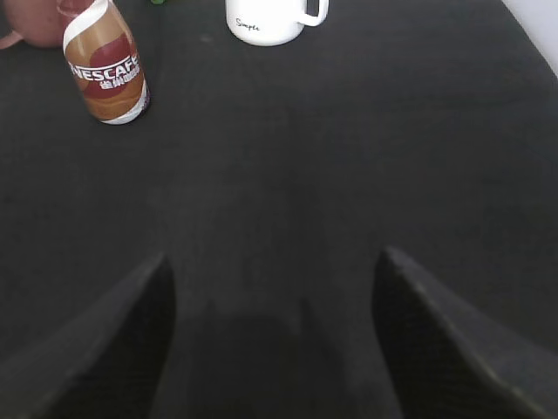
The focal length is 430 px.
Prompt: How far off is the coffee at (106, 68) from whoever took this picture? No need to be exact.
Response: 31 cm

Prompt: How far off is the spot at pixel (213, 18) from whoever took this picture? No need to be exact.
Response: 44 cm

Prompt: How far off is the spot at pixel (262, 336) from whoever took this picture? No need to be exact.
Response: 25 cm

